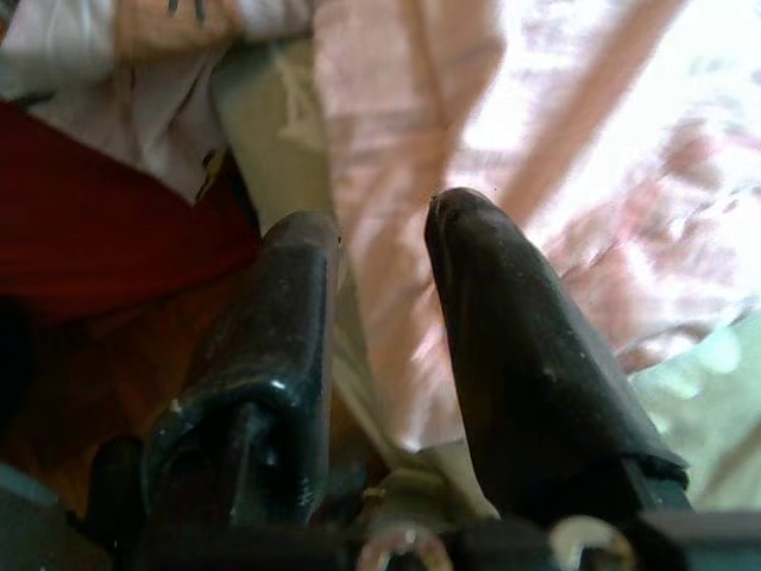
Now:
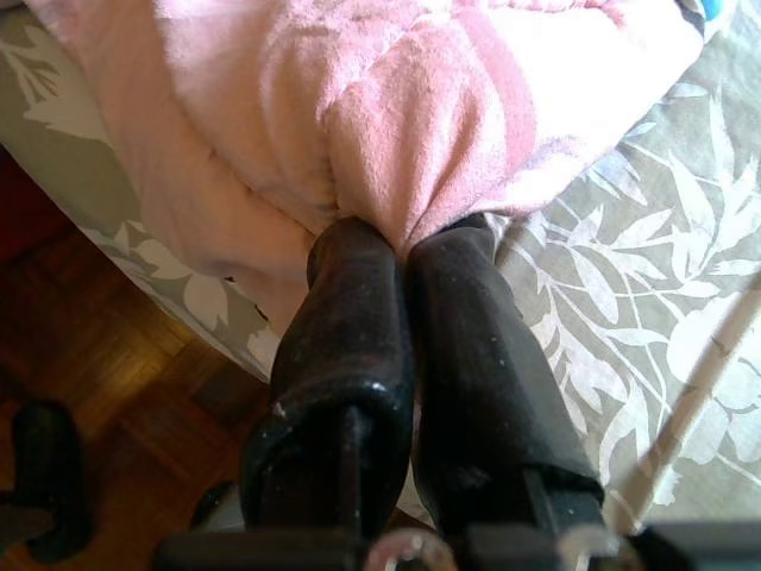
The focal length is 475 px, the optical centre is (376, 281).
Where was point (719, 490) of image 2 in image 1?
out of view
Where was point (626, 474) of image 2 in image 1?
out of view
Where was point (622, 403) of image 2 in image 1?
out of view
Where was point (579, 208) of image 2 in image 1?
out of view
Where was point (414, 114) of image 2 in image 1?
out of view
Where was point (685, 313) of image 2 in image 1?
out of view
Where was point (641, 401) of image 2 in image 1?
out of view
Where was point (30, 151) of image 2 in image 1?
[265, 171]
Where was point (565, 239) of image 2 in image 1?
out of view
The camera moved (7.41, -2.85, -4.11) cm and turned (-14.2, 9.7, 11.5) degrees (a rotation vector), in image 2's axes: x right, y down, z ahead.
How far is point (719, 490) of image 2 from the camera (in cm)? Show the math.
Same point in image 1: out of view, so can't triangulate
Depth ≈ 26.5 cm
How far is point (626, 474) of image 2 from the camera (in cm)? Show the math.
Same point in image 1: out of view, so can't triangulate
Depth ≈ 26.0 cm
